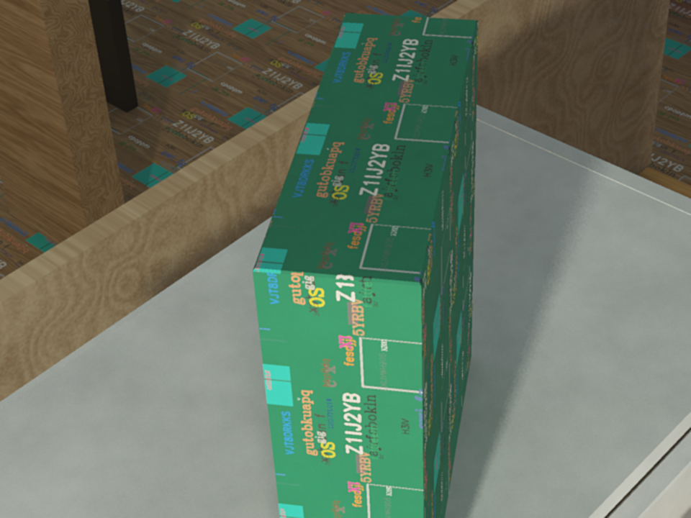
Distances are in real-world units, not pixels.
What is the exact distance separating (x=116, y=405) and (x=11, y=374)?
0.31m

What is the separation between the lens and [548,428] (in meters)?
0.66

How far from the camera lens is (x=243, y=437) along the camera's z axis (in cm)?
66.8

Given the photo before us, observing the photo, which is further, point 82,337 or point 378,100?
point 82,337

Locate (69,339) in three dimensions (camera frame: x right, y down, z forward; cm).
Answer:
(-19.8, 5.7, 99.9)

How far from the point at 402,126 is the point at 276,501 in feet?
0.67

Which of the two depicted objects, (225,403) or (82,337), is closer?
(225,403)

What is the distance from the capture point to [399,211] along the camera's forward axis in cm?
48.2

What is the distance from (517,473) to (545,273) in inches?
5.68

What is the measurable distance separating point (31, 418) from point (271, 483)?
12.8 cm

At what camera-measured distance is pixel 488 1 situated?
1218 mm

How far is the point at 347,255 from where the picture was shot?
46.5 cm

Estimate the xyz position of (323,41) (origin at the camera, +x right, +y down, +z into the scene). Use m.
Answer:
(-0.050, -0.499, 3.200)

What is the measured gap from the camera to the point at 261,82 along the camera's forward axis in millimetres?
3078

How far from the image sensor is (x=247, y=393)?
691 millimetres

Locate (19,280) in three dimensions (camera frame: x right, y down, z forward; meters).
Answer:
(-0.222, 0.014, 0.951)

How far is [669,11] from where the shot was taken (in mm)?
3236

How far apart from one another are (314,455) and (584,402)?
8.07 inches

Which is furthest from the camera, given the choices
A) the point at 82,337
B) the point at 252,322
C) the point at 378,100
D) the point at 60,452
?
the point at 82,337

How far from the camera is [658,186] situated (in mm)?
804

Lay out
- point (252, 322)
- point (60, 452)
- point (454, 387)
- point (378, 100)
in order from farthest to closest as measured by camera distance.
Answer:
point (252, 322), point (60, 452), point (454, 387), point (378, 100)

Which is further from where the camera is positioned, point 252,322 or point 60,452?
point 252,322

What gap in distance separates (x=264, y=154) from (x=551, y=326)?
41.2 centimetres
